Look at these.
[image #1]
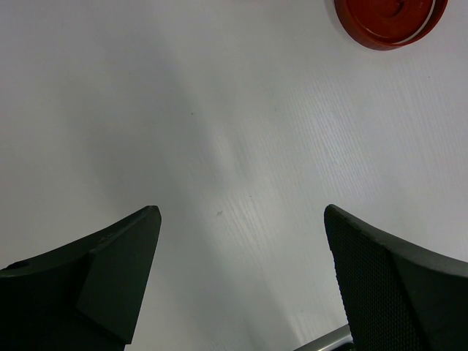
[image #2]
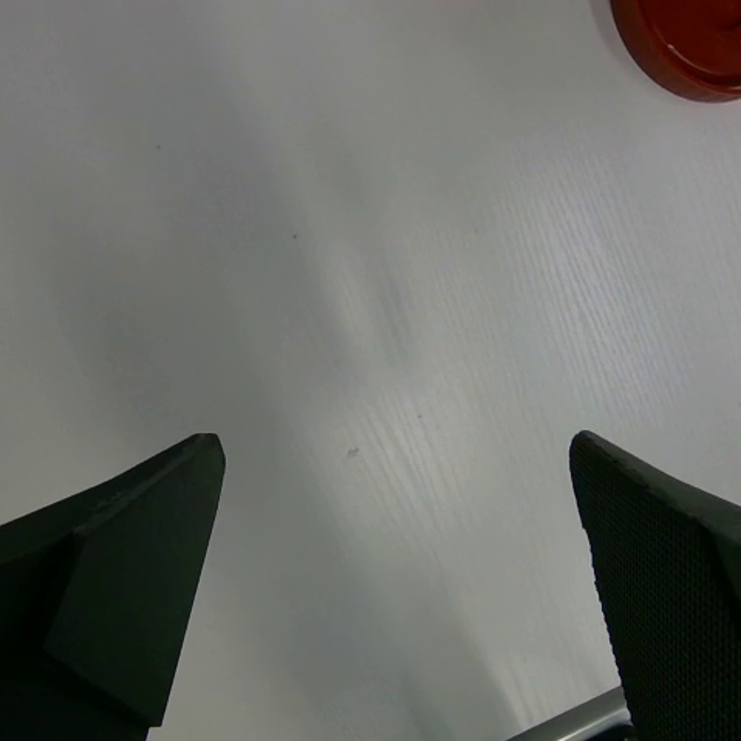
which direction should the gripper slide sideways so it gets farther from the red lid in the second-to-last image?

left

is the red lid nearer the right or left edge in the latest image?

right

